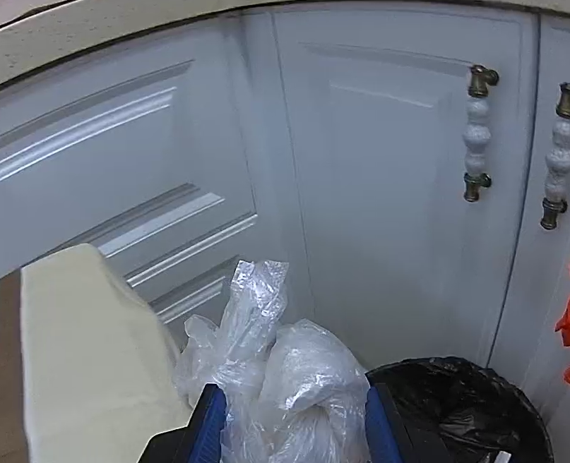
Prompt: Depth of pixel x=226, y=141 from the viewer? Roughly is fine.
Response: about 61 cm

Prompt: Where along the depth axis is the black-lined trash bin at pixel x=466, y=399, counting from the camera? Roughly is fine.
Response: about 46 cm

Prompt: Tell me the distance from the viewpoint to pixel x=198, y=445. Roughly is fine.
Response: about 9 cm

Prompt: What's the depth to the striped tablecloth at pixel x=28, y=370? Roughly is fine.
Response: about 23 cm

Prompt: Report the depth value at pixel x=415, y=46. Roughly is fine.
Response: about 36 cm

